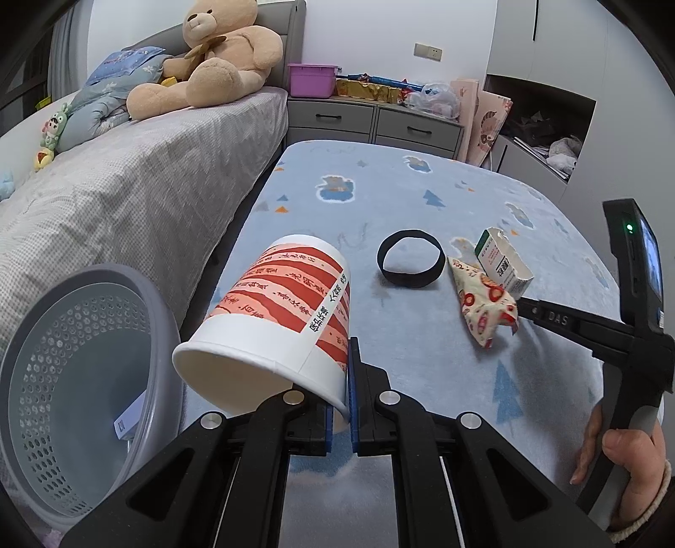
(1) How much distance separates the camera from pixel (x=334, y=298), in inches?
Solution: 4.3 inches.
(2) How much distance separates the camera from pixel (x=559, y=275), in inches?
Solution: 11.0 inches.
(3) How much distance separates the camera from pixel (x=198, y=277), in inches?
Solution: 25.1 inches.
